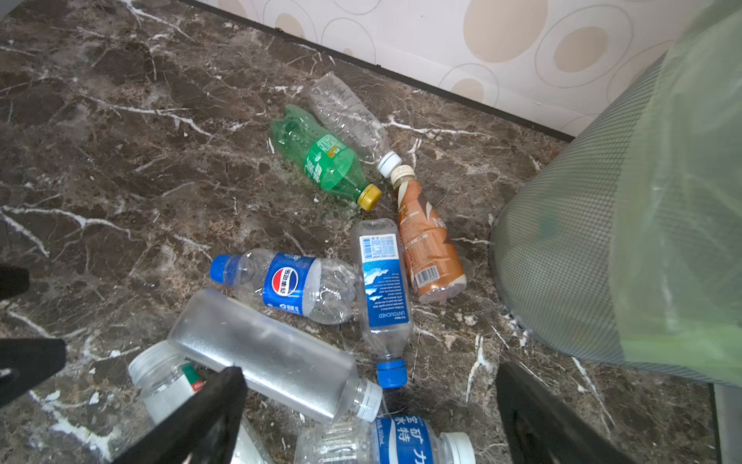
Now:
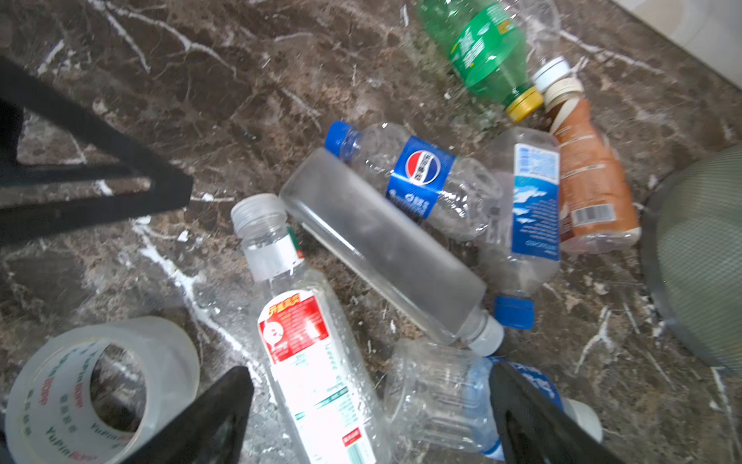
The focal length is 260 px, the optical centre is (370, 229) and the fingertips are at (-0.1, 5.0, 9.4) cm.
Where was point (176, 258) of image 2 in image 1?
[89, 422]
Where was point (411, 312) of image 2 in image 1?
[298, 406]
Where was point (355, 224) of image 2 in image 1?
[235, 348]
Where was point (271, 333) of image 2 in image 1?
out of view
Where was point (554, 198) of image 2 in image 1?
[396, 272]
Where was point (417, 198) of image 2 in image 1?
[288, 305]
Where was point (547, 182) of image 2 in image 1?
[388, 260]
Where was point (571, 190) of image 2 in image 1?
[411, 258]
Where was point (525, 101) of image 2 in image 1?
[366, 196]
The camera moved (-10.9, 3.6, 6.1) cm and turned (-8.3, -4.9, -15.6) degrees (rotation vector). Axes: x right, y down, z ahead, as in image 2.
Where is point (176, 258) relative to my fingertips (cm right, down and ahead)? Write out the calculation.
Same point in image 1: (89, 422)
Lens distortion: small
With the camera's turn undone = (89, 422) rotated by (8.3, 4.9, 15.6) degrees = (119, 291)
Disparity in x = 119 - 176 = -57 px
Pixels from centre = 119 - 370 = -251 px
Depth = (focal length × move right - pixels from centre × move ahead) / disparity = (260 × (-10.9) - (-251) × 6.1) / (-57) = (-2834 - (-1531.1)) / (-57) = -1302.9 / (-57) = 22.9 cm
Right of the camera ≈ -17.1 cm
Down from the camera ≈ 2.3 cm
From the fingertips = (right, down, depth) - fingertips = (-17.1, 2.3, 22.9) - (-0.1, 5.0, 9.4) = (-17.0, -2.7, 13.5) cm
Between the fingers? no
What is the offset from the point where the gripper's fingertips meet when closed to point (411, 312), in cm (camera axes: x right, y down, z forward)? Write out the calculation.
Same point in image 1: (298, 406)
Lens distortion: small
With the camera's turn undone = (298, 406) rotated by (8.3, 4.9, 15.6) degrees = (290, 333)
Disparity in x = 290 - 411 = -121 px
Pixels from centre = 290 - 370 = -80 px
Depth = (focal length × move right - pixels from centre × move ahead) / disparity = (260 × (-10.9) - (-80) × 6.1) / (-121) = (-2834 - (-488)) / (-121) = -2346 / (-121) = 19.4 cm
Right of the camera ≈ 3.1 cm
Down from the camera ≈ 5.7 cm
From the fingertips = (right, down, depth) - fingertips = (3.1, 5.7, 19.4) - (-0.1, 5.0, 9.4) = (3.2, 0.7, 10.0) cm
Between the fingers? no
